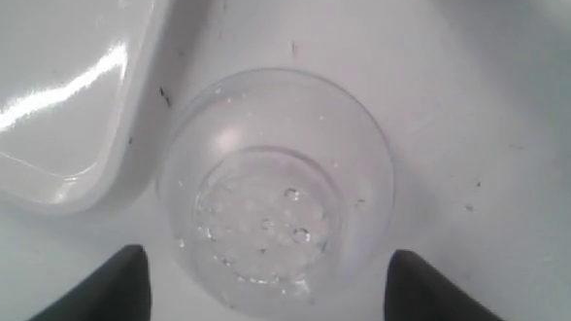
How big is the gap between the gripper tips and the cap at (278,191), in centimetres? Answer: 6.5
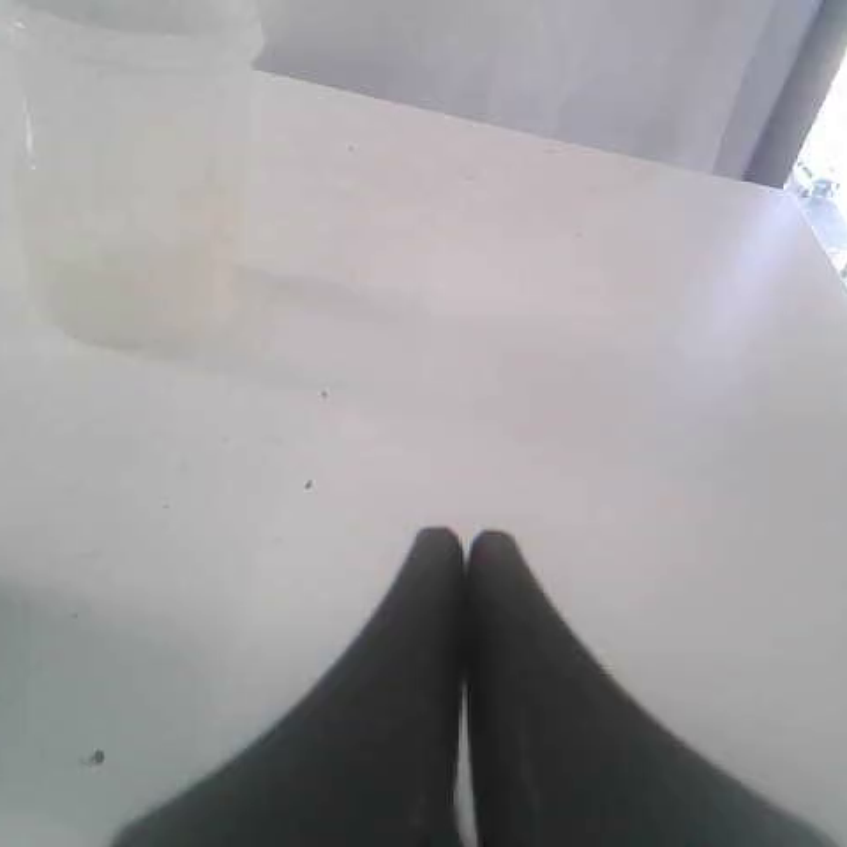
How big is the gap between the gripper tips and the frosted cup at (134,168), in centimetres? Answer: 26.8
